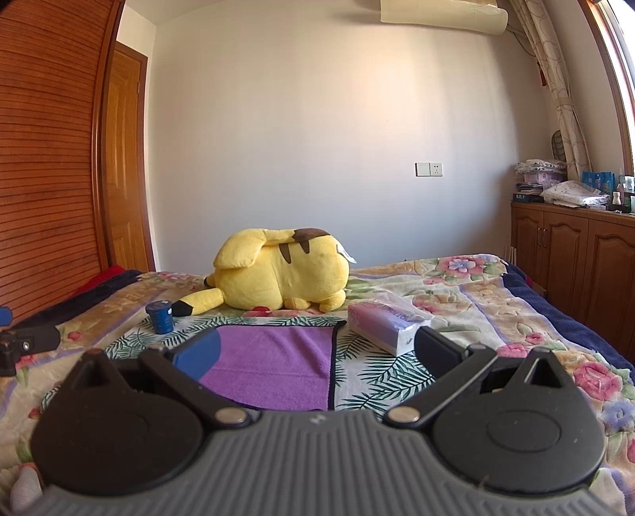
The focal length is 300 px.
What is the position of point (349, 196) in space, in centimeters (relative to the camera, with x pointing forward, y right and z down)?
(172.3, 17.5, -38.2)

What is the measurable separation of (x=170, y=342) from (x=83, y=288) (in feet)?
1.732

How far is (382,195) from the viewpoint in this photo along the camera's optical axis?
66.85 inches

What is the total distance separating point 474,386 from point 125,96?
7.458 feet

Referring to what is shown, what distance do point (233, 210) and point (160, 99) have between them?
106.0 centimetres

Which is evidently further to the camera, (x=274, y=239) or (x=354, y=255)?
(x=354, y=255)

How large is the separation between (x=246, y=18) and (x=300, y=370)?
2.203 meters

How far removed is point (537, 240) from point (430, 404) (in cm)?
173.2

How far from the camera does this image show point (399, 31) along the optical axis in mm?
1429

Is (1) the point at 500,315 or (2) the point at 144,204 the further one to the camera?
(2) the point at 144,204

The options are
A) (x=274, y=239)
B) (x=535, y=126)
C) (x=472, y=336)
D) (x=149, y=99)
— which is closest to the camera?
(x=472, y=336)

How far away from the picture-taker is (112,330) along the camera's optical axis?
60.8cm

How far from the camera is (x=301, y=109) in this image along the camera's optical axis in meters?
1.633

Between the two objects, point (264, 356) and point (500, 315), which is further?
point (500, 315)

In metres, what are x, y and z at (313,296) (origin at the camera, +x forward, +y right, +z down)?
(0.778, -0.017, 0.095)

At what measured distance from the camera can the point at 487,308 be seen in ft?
2.171

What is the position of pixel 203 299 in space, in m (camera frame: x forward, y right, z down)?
(0.735, -0.308, 0.102)

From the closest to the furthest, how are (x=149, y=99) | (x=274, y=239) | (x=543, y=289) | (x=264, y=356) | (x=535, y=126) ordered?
(x=264, y=356)
(x=274, y=239)
(x=543, y=289)
(x=535, y=126)
(x=149, y=99)

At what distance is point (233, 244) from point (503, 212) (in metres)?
1.657

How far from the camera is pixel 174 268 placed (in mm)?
1965

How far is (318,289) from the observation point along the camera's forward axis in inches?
30.24

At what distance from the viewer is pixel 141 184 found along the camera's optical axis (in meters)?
1.737

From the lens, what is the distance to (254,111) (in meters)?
1.658
